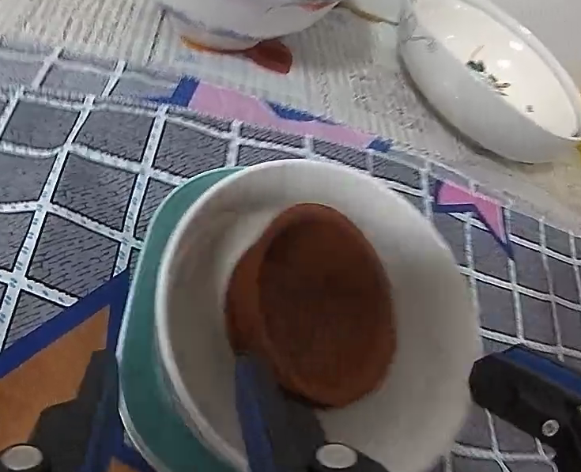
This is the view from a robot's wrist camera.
Input: Estimate the distance that separates the white plate at [423, 262] and the small brown bowl at [312, 301]. Answer in cm. Leave out the unit.
Output: 5.3
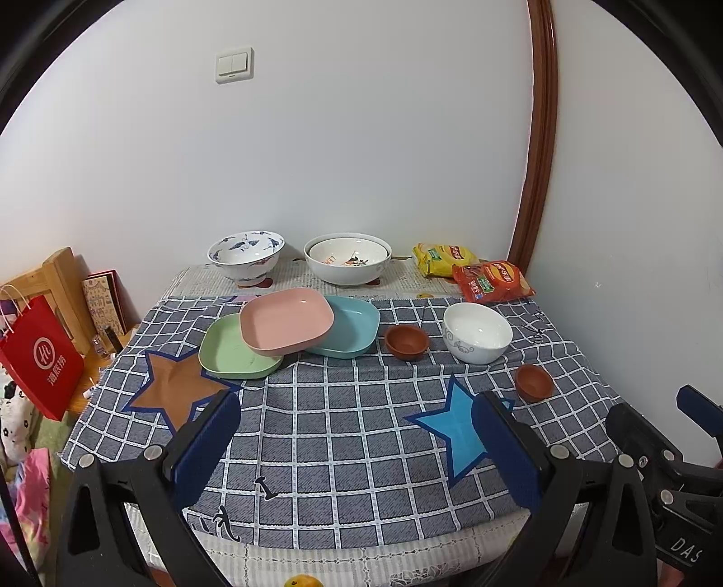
Input: Estimate the distance that separates the grey checked cloth at [361, 451] and the brown star at [178, 388]. Answer in cm. Leave out the unit.
Output: 28.4
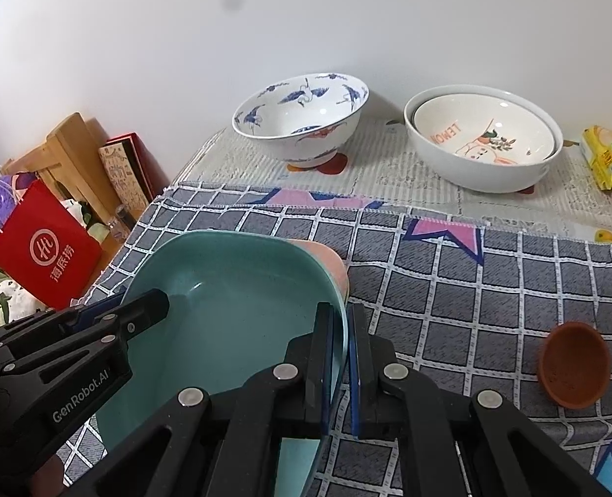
Input: Estimate the distance that separates the spot at pixel [181, 339] and the spot at pixel [363, 47]. Answer in cm. Leave out the unit.
Output: 42.0
